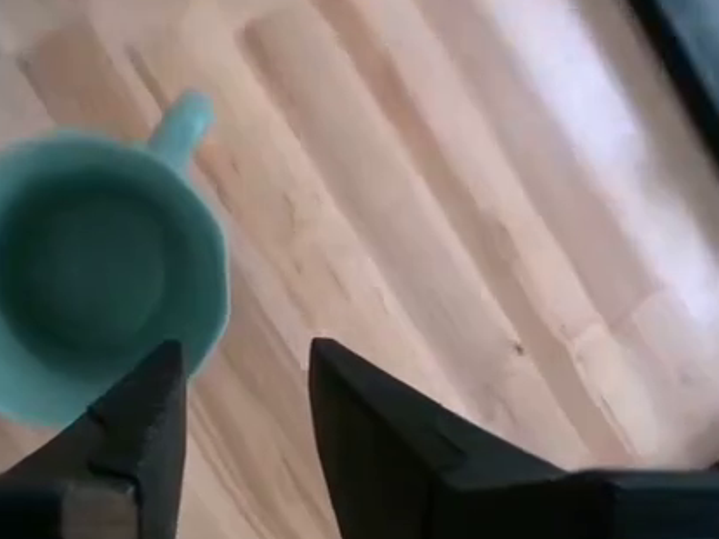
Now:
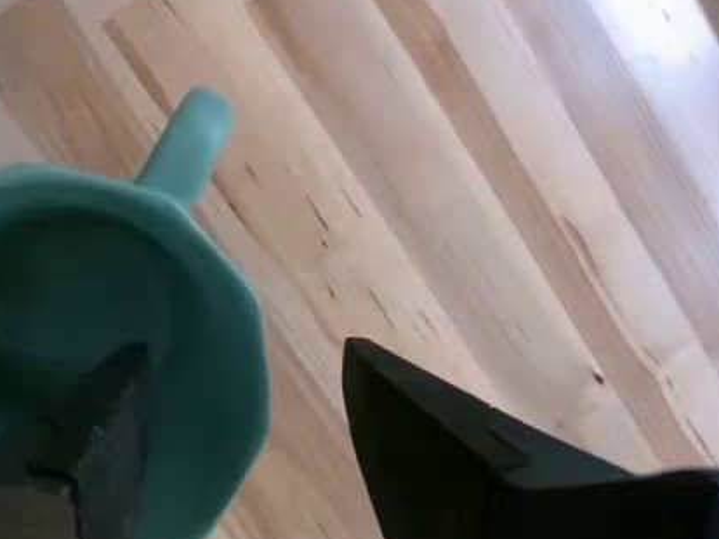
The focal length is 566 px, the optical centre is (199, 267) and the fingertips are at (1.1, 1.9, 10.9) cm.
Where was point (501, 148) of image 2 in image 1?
[438, 159]
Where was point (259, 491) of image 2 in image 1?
[235, 427]
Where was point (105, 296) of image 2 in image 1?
[115, 256]
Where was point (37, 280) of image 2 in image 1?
[64, 242]
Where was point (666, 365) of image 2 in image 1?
[576, 341]
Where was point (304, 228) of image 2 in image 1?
[278, 216]
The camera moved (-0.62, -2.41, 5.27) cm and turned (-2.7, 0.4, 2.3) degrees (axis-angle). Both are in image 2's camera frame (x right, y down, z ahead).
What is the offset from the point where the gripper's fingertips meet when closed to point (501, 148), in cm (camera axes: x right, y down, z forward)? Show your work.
Match in image 1: (438, 159)
Lens distortion: small
With the camera's turn undone = (438, 159) rotated by (2.7, -0.4, -2.3) degrees = (431, 122)
Shift in x = 431 - 501 = -70 px
Pixels from centre = 431 - 199 = 232 px
Depth = (focal length × move right - pixels from centre × move ahead) / shift = (566 × (-0.62) - 232 × 5.27) / (-70) = (-350.92 - 1222.64) / (-70) = -1573.56 / (-70) = 22.5 cm
Right of the camera = (x - centre x) × depth / focal length = (501 - 199) × 22.5 / 566 = 12.0 cm
Down from the camera = (y - centre y) × depth / focal length = (148 - 267) × 22.5 / 566 = -4.7 cm
From the fingertips = (right, down, depth) - fingertips = (12.0, -4.7, 22.5) - (1.1, 1.9, 10.9) = (10.9, -6.6, 11.6) cm
Would closing now pinch that exact spot? no
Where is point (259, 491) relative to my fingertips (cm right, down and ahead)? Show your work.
Match in image 1: (235, 427)
Lens distortion: small
With the camera's turn undone = (235, 427) rotated by (2.7, -0.4, -2.3) degrees = (236, 397)
Shift in y = 397 - 491 = -94 px
Pixels from centre = 397 - 267 = 130 px
Depth = (focal length × move down - pixels from centre × move ahead) / shift = (566 × (-2.41) - 130 × 5.27) / (-94) = (-1364.06 - 685.1) / (-94) = -2049.16 / (-94) = 21.8 cm
Right of the camera = (x - centre x) × depth / focal length = (259 - 199) × 21.8 / 566 = 2.3 cm
Down from the camera = (y - centre y) × depth / focal length = (491 - 267) × 21.8 / 566 = 8.6 cm
From the fingertips = (right, down, depth) - fingertips = (2.3, 8.6, 21.8) - (1.1, 1.9, 10.9) = (1.2, 6.7, 10.9) cm
Would closing now pinch that exact spot? no
